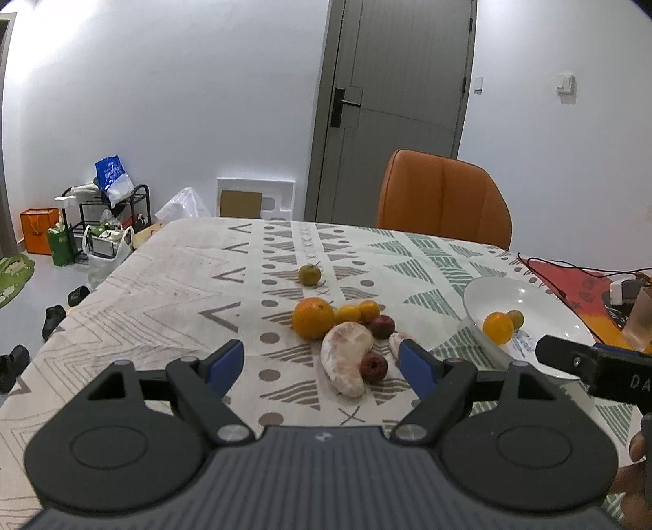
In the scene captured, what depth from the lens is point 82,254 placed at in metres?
1.602

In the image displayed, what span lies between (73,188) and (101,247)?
0.501m

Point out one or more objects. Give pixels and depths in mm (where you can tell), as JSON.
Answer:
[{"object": "clear cup", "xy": [642, 322]}, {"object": "rack", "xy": [147, 204], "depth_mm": 1610}, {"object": "orange chair", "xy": [444, 195], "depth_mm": 839}, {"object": "greenish fruit", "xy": [309, 274], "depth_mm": 366}]

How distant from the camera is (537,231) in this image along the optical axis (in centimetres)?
100.5

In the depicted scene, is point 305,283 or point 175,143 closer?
point 305,283

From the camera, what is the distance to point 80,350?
0.212 meters

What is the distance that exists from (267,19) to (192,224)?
147.8 cm

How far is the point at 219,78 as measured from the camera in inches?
53.39

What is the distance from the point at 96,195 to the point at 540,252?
2.330m

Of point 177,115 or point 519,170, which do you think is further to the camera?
point 177,115

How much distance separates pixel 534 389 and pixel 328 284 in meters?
0.309

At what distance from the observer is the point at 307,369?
0.253 meters

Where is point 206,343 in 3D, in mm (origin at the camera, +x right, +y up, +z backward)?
(-106, -66, -259)

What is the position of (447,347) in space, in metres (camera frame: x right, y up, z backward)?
(0.131, -0.080, -0.293)

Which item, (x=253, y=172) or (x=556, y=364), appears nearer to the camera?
(x=556, y=364)

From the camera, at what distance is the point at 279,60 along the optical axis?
1341mm

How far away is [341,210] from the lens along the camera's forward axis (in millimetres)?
1777

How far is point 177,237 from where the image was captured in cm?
45.2
